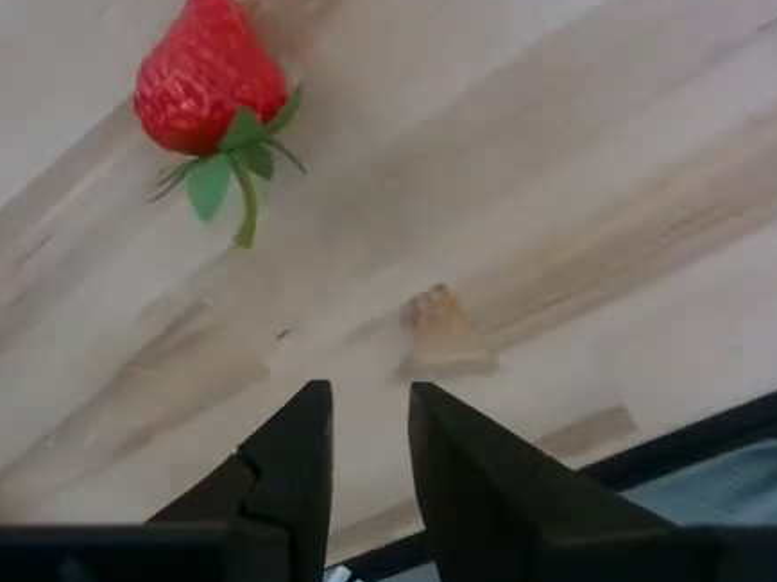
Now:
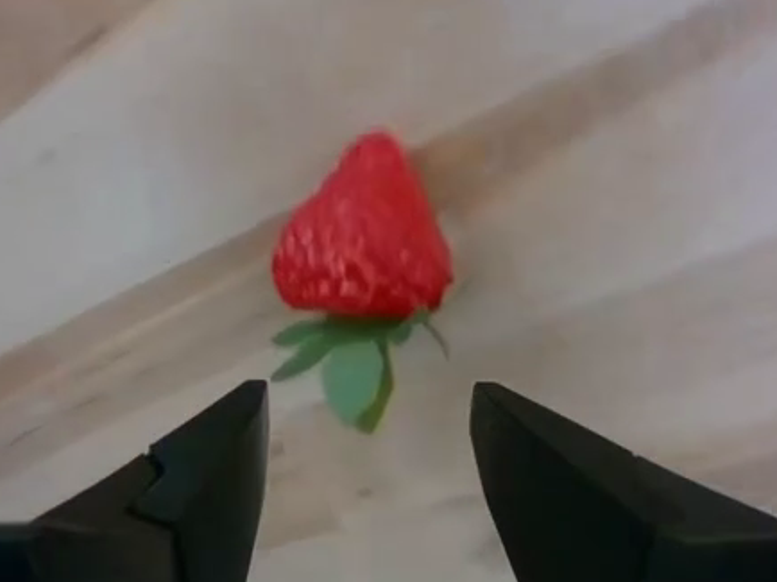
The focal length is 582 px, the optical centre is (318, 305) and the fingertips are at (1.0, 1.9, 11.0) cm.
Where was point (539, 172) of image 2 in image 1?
[354, 2]
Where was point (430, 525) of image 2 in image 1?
[348, 356]
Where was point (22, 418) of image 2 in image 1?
out of view
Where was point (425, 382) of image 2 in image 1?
[307, 214]
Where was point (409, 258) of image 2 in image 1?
[236, 75]
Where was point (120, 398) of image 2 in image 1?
[55, 282]
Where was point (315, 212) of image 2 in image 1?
[160, 53]
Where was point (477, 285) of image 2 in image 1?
[327, 119]
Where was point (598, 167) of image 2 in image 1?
out of view
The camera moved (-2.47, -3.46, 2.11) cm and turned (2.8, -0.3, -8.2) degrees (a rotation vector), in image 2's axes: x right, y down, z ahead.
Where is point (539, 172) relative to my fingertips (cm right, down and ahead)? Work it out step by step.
In image 1: (354, 2)
Lens distortion: small
Without the rotation = (354, 2) rotated by (-2.8, 0.3, 8.2) degrees = (396, 45)
Parallax in x = 396 − 539 = -143 px
Pixels from centre = 396 − 318 = 78 px
Depth = (focal length × move right − pixels from centre × move ahead) ÷ parallax = (582 × (-2.47) − 78 × 2.11) ÷ (-143) = (-1437.54 − 164.58) ÷ (-143) = -1602.12 ÷ (-143) = 11.2 cm
Right of the camera = (x − centre x) × depth ÷ focal length = (539 − 318) × 11.2 ÷ 582 = 4.3 cm
Down from the camera = (y − centre y) × depth ÷ focal length = (172 − 305) × 11.2 ÷ 582 = -2.6 cm
Offset = (right, down, depth) − fingertips = (4.3, -2.6, 11.2) − (1.0, 1.9, 11.0) = (3.3, -4.5, 0.2) cm
If I closed now, would that point be between the fingertips? no
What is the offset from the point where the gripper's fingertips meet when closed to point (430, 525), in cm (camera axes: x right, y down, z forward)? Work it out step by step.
In image 1: (348, 356)
Lens distortion: small
Without the rotation = (348, 356) rotated by (-2.8, 0.3, 8.2) degrees = (342, 389)
Parallax in y = 389 − 525 = -136 px
Pixels from centre = 389 − 305 = 84 px
Depth = (focal length × move down − pixels from centre × move ahead) ÷ parallax = (582 × (-3.46) − 84 × 2.11) ÷ (-136) = (-2013.72 − 177.24) ÷ (-136) = -2190.96 ÷ (-136) = 16.1 cm
Right of the camera = (x − centre x) × depth ÷ focal length = (430 − 318) × 16.1 ÷ 582 = 3.1 cm
Down from the camera = (y − centre y) × depth ÷ focal length = (525 − 305) × 16.1 ÷ 582 = 6.1 cm
Offset = (right, down, depth) − fingertips = (3.1, 6.1, 16.1) − (1.0, 1.9, 11.0) = (2.1, 4.2, 5.1) cm
If I closed now, would that point be between the fingertips? no
